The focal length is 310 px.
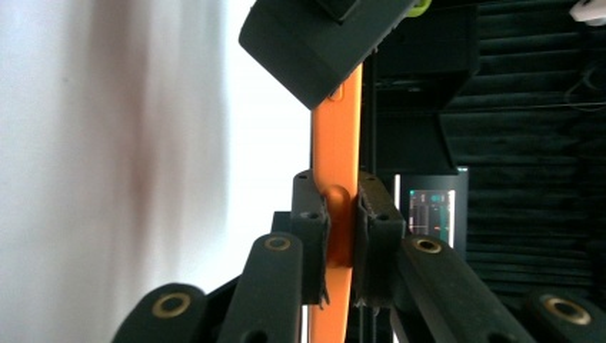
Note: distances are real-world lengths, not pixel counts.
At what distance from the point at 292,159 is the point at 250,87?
5.27 inches

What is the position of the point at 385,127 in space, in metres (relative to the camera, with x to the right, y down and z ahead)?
(0.422, -0.223, 1.595)

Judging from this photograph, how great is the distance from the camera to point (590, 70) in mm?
1643

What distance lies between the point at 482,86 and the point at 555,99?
0.38 meters

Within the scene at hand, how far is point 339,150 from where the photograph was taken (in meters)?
0.08

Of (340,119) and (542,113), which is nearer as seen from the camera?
(340,119)

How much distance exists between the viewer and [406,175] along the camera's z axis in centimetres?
149.2

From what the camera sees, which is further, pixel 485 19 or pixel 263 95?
pixel 485 19

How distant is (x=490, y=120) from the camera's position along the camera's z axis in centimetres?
173.9

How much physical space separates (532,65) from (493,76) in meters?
0.20

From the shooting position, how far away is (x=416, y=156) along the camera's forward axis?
4.901 feet

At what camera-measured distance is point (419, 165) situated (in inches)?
57.94

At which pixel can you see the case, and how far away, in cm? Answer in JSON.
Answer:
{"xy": [336, 135], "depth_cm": 8.2}

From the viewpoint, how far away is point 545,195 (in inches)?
67.37

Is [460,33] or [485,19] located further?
[485,19]

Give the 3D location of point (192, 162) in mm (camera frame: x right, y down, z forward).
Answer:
(-60, -5, 170)

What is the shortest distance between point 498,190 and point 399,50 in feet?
3.51

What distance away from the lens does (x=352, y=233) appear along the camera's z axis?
88 mm
